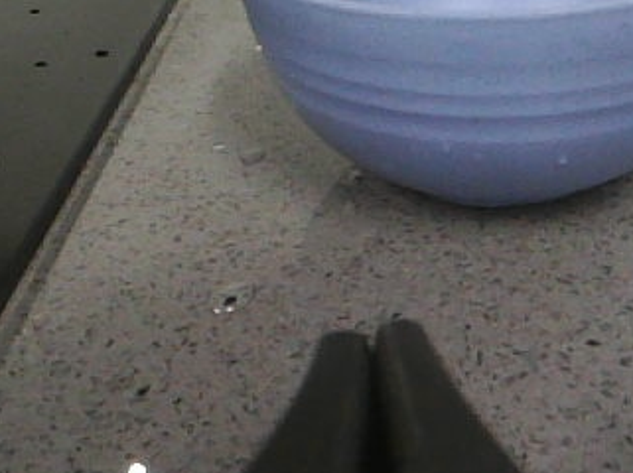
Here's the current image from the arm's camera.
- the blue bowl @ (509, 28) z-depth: 19.6 cm
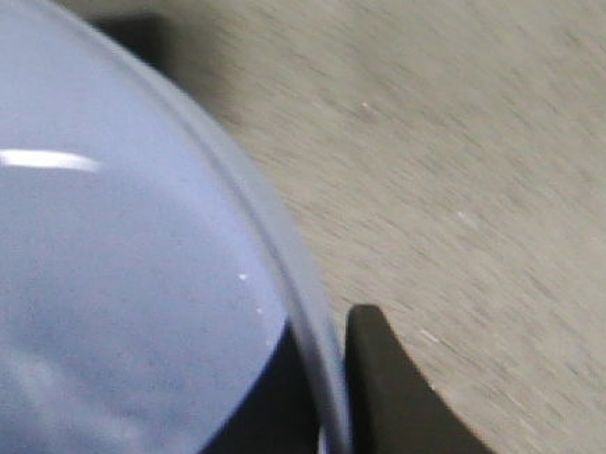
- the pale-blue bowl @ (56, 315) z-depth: 17.1 cm
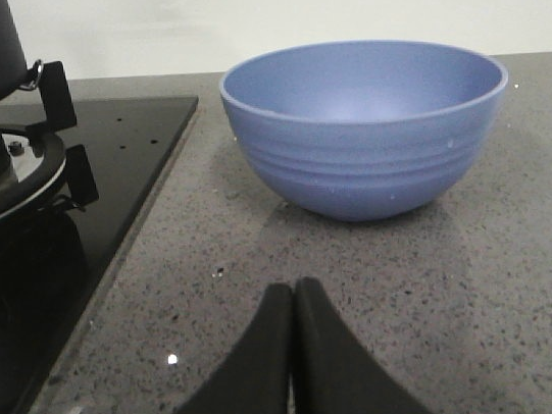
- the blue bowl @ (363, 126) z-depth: 20.0 cm
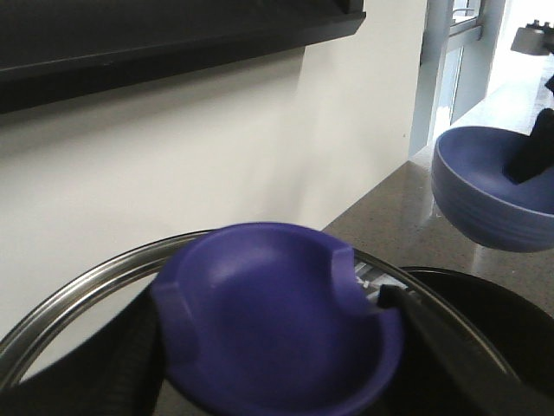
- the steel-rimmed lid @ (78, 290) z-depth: 16.5 cm
